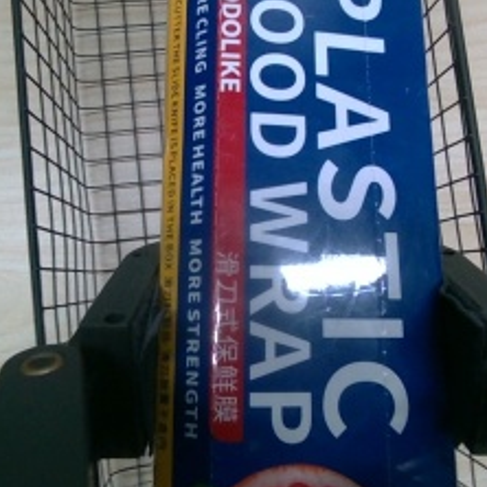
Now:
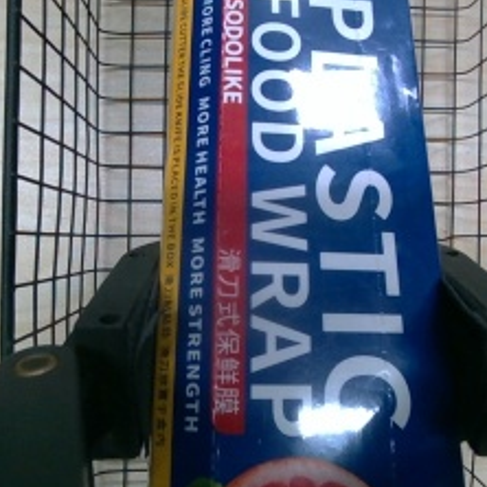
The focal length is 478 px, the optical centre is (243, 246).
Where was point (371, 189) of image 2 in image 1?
moved
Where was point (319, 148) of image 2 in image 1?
moved
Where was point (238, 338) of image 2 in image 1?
moved
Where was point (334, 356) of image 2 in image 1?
moved
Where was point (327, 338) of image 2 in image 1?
moved
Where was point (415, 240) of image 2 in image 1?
on the gripper
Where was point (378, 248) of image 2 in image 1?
moved
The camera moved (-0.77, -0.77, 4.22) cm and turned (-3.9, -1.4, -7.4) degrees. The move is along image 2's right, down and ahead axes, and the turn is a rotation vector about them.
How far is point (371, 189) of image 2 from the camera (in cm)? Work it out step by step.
In image 1: it moved, so can't triangulate
Estimated depth ≈ 8.2 cm
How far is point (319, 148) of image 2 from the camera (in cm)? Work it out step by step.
In image 1: it moved, so can't triangulate
Estimated depth ≈ 8.3 cm
